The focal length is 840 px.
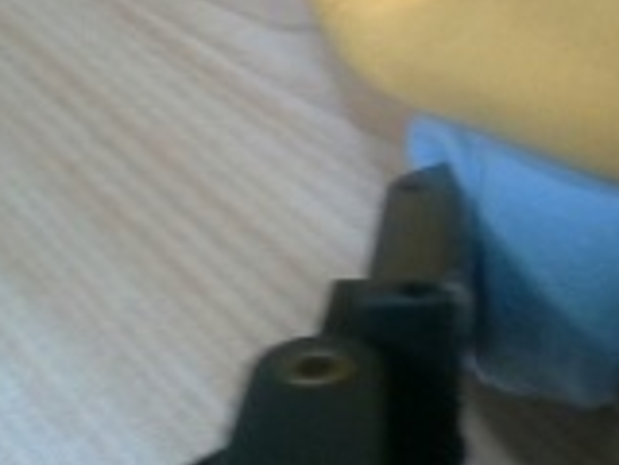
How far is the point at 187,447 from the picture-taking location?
0.395 feet

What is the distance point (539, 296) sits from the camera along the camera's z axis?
0.08 metres

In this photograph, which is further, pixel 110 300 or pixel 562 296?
pixel 110 300

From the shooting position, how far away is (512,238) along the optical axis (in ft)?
0.28

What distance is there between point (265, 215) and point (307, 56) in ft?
0.09

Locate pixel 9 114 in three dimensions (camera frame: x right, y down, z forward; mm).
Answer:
(-49, -20, 151)

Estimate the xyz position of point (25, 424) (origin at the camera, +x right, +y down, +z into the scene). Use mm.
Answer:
(-39, 27, 128)

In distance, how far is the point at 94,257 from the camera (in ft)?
0.45

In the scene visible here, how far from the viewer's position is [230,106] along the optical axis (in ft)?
0.46

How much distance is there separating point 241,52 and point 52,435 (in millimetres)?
66

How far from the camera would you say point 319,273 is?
0.12 m

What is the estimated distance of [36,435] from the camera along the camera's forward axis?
12.7 centimetres

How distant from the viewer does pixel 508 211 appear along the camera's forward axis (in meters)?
0.09

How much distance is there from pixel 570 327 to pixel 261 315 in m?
0.05

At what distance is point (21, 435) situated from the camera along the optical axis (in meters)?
0.13

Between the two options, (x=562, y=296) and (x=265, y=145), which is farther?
(x=265, y=145)

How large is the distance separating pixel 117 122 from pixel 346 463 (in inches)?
3.77

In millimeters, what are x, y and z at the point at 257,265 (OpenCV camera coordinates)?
(-7, 5, 128)
